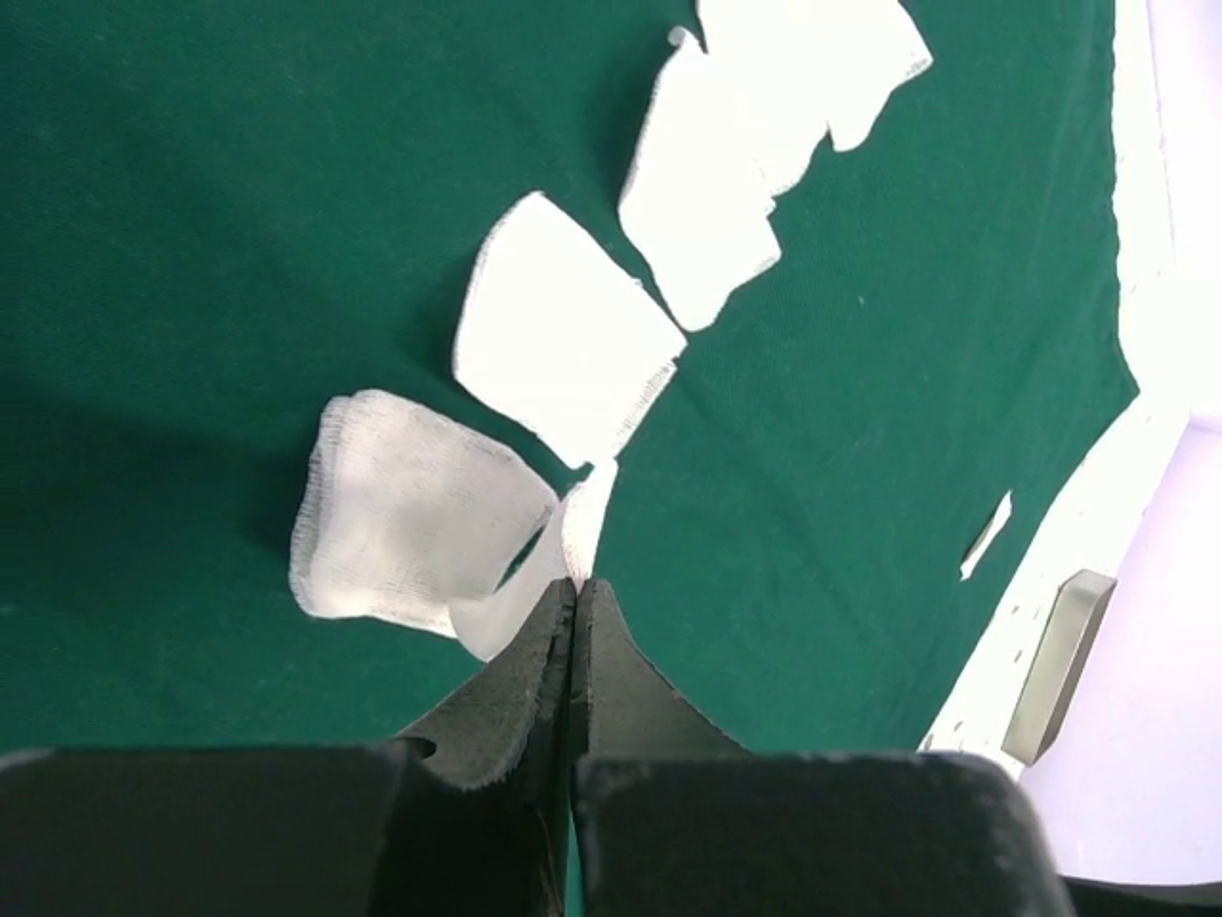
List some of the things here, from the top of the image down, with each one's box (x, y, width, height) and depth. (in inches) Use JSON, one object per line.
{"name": "green tablecloth", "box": [0, 0, 1132, 749], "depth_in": 5.1}
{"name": "metal clamp", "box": [1002, 571, 113, 195], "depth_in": 27.6}

